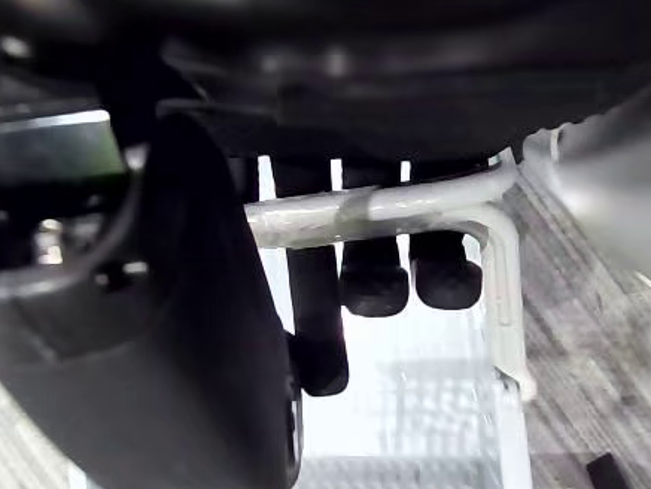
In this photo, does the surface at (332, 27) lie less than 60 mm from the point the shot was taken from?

yep

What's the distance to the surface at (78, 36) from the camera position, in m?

0.051 m

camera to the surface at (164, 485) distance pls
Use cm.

8.1 cm

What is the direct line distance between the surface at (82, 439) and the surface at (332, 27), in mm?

66 mm

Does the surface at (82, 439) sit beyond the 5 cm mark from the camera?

yep

